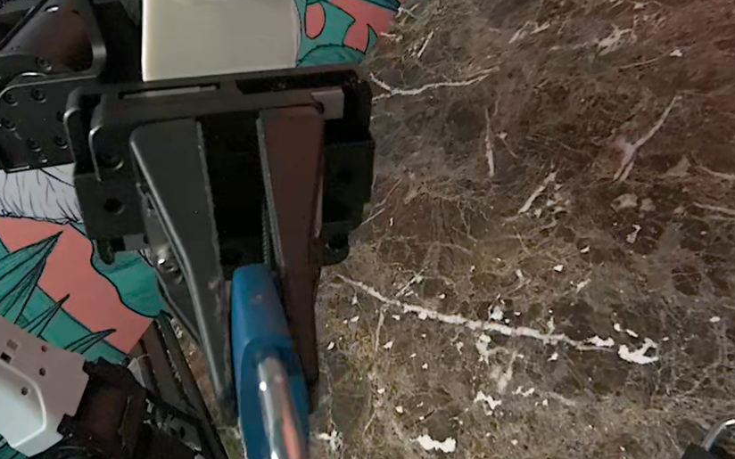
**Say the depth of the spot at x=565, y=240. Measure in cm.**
42.8 centimeters

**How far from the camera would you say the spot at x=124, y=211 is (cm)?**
19.7 centimeters

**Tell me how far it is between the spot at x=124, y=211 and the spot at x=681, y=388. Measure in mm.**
286 millimeters

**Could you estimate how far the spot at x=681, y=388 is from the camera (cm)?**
33.1 centimeters

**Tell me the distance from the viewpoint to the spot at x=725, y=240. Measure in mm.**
355 millimeters

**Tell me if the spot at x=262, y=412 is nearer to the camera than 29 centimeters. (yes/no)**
yes

